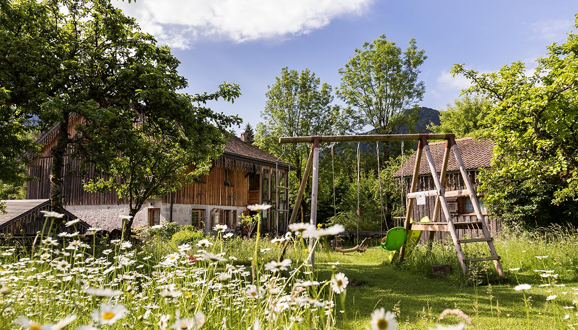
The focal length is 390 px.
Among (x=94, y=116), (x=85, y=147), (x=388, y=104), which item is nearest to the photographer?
(x=94, y=116)

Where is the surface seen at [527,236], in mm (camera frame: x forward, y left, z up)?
(13039, -7893, -2357)

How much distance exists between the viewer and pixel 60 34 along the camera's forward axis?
9828mm

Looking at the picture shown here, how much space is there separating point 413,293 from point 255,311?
458 cm

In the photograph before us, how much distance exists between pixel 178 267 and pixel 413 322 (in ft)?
9.43

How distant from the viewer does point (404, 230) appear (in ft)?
28.2

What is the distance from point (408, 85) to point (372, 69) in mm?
2633

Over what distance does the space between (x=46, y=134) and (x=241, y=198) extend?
10602 mm

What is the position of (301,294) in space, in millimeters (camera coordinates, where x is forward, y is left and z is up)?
(2850, -89, -936)

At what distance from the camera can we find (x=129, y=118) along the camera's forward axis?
9602 millimetres

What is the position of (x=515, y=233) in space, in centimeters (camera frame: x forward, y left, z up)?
(1435, -825, -249)

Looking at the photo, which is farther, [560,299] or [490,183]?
[490,183]

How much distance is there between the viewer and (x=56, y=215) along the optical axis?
6.16ft

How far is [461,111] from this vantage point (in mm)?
31344

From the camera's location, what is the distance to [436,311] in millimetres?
4988

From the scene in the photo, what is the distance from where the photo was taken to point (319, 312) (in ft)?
9.61

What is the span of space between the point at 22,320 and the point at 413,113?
27862 mm

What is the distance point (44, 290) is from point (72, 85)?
8585 millimetres

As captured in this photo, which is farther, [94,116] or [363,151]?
[363,151]

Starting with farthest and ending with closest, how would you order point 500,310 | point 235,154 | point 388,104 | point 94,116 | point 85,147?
point 388,104, point 235,154, point 85,147, point 94,116, point 500,310

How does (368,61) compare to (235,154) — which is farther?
(368,61)

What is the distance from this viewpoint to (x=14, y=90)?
8648 millimetres

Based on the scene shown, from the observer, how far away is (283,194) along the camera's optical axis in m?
27.6
